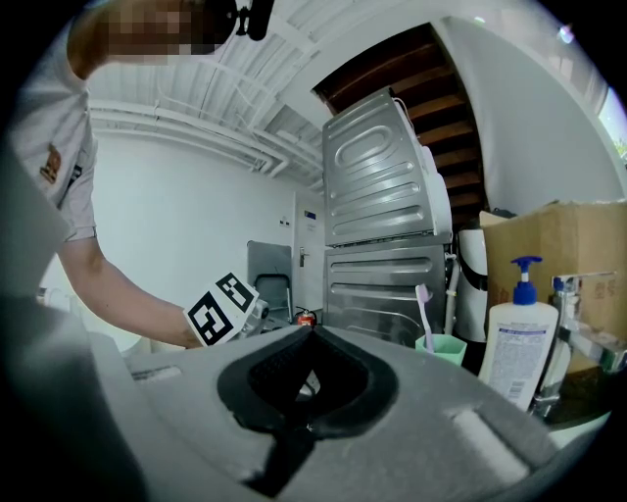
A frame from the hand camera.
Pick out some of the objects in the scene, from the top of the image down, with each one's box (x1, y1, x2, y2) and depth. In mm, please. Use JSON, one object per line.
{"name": "white door", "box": [293, 193, 325, 313], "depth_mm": 2719}
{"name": "red fire extinguisher", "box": [295, 309, 317, 327], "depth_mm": 1023}

